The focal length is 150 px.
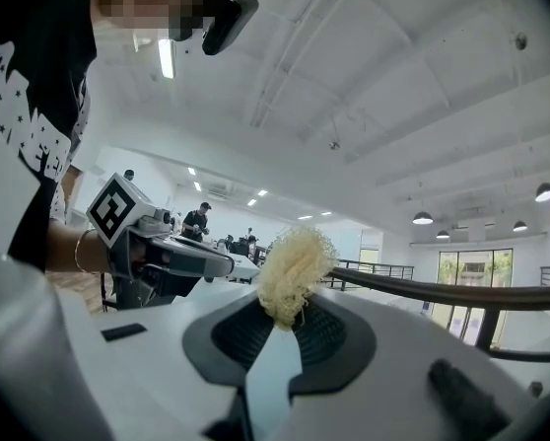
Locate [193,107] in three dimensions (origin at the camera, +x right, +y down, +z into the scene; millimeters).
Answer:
(-1762, -2344, 2423)

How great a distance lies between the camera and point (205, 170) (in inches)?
106.10

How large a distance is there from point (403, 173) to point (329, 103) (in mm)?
3046

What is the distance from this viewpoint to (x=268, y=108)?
230.4 cm

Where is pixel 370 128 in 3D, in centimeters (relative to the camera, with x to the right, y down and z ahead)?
(203.3, -195.6, 247.2)

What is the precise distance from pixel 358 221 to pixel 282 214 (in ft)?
10.17

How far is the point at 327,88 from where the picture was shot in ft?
6.11

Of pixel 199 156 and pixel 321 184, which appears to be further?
pixel 321 184

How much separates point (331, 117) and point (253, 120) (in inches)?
62.00

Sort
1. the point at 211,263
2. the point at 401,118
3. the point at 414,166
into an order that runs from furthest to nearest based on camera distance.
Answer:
the point at 414,166 > the point at 401,118 > the point at 211,263

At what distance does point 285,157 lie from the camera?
318.9 centimetres

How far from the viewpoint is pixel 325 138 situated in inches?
119.38

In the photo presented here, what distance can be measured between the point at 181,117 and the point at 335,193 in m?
4.05

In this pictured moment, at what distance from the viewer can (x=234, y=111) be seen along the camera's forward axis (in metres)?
2.59

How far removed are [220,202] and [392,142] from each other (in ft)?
20.33

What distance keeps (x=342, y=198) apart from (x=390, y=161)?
5.667 feet

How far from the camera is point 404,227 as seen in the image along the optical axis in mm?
5148

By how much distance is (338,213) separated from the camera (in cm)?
383.2

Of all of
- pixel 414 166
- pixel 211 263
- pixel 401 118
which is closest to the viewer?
pixel 211 263

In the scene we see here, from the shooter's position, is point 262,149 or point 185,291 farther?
point 262,149

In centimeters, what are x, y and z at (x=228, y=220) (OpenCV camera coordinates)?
(-199.0, 1.3, 618.6)

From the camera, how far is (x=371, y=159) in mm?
3349

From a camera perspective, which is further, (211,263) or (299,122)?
(299,122)
